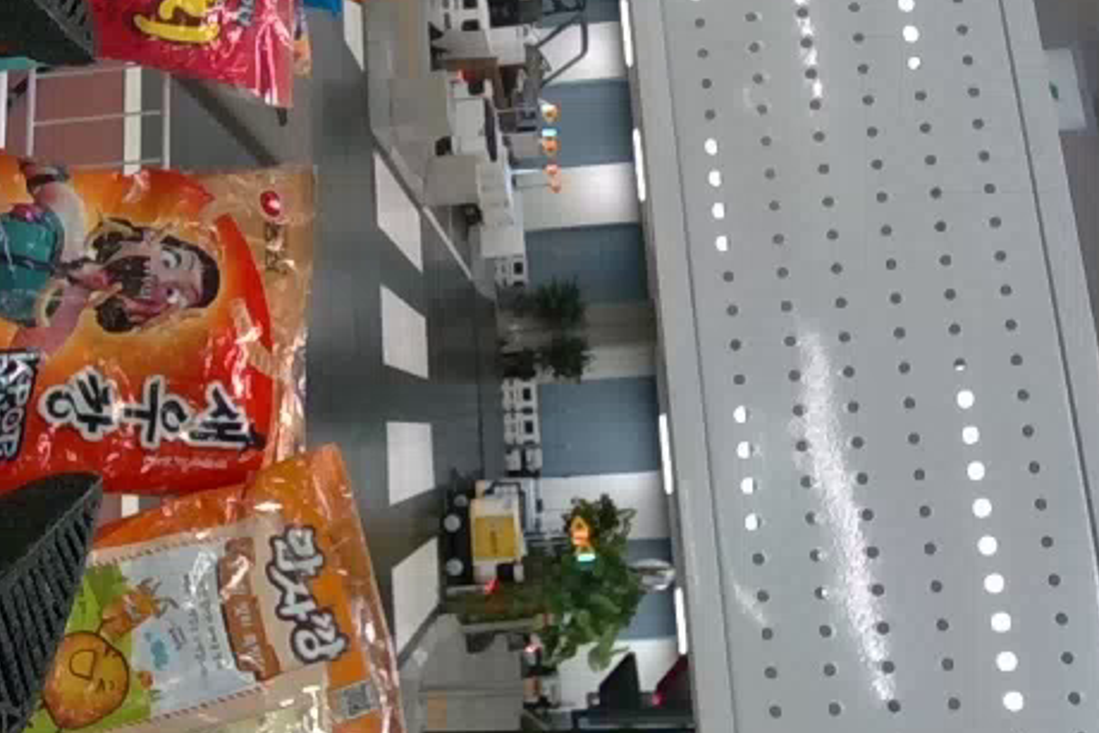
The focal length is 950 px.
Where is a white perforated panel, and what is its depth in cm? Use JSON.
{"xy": [832, 416], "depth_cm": 42.4}
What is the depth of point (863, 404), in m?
0.42
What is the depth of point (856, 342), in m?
0.43
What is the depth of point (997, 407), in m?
0.42
